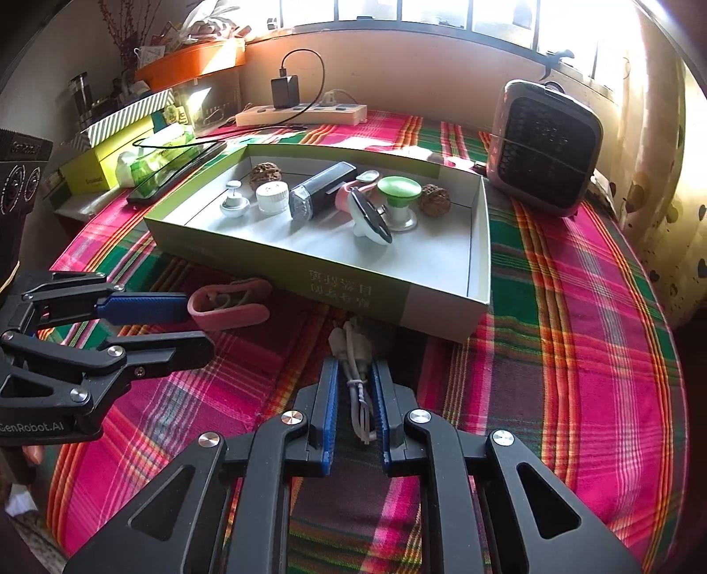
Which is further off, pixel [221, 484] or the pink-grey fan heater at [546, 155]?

I think the pink-grey fan heater at [546, 155].

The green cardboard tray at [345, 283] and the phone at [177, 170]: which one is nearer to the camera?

The green cardboard tray is nearer the lens.

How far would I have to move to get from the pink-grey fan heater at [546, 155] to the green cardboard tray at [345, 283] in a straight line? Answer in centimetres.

It's about 23.8 centimetres.

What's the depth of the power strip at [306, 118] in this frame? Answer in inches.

I'd estimate 15.5 inches.

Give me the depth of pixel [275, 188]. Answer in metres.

0.207 metres, roughly.

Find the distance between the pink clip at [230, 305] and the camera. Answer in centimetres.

About 14.1 centimetres from the camera.

